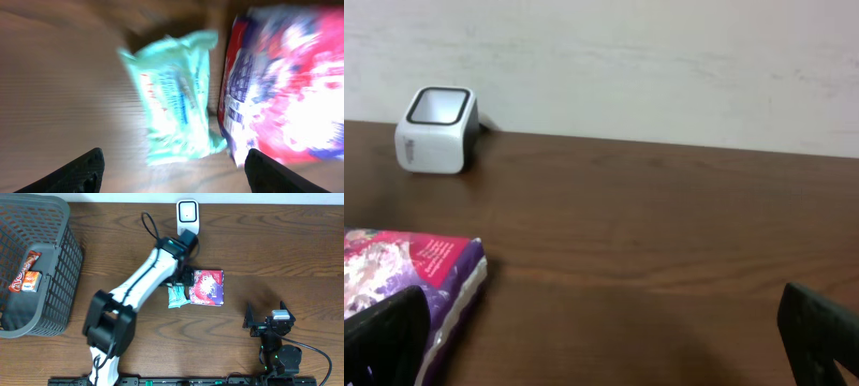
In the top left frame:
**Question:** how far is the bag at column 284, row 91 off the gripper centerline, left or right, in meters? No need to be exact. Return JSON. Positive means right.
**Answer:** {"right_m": 0.08}

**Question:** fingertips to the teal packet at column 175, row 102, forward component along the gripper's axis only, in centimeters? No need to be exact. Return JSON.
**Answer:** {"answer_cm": 6}

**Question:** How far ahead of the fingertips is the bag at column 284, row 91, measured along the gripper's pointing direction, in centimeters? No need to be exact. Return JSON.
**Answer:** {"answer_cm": 4}

